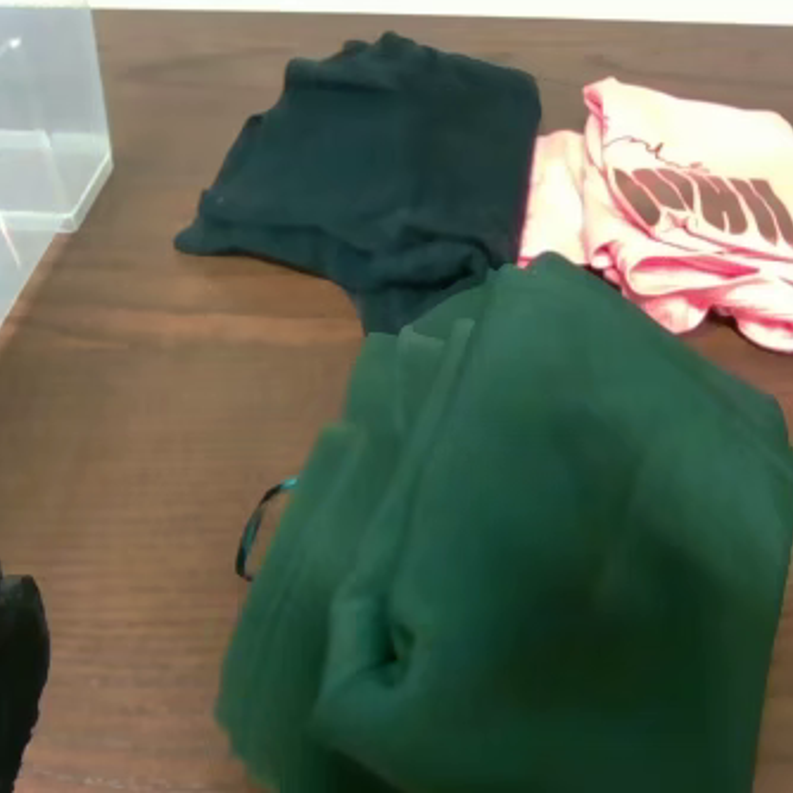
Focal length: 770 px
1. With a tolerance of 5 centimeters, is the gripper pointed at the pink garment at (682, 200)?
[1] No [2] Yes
1
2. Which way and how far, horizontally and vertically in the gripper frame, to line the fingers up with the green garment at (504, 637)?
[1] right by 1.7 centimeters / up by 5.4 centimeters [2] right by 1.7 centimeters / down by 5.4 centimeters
2
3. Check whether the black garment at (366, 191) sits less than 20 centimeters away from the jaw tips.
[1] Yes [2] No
2
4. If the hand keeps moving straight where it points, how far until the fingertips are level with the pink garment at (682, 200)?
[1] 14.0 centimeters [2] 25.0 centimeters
2
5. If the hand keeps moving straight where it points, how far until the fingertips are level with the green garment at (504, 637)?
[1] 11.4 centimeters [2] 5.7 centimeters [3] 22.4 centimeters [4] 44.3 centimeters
2
